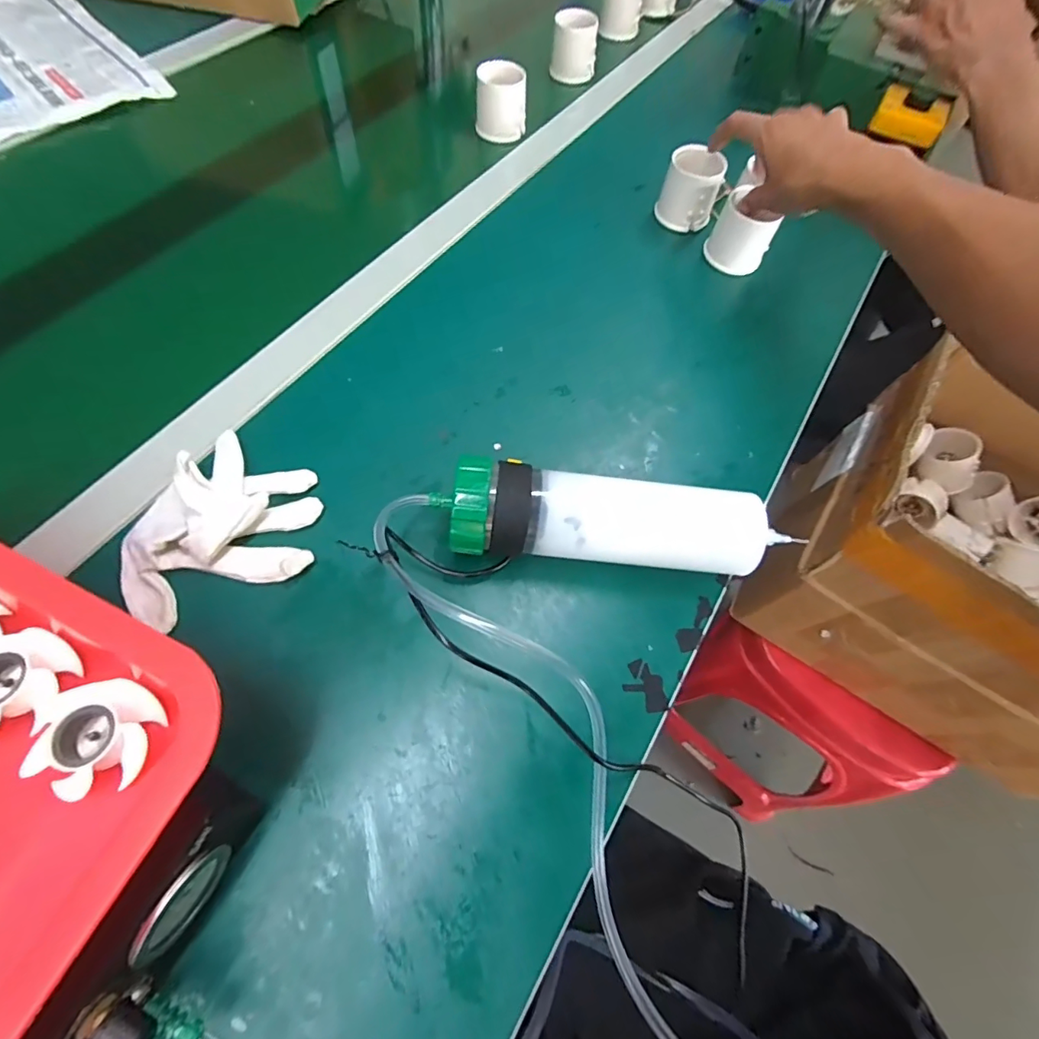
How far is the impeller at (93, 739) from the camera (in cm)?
20.1
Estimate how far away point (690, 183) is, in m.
0.46
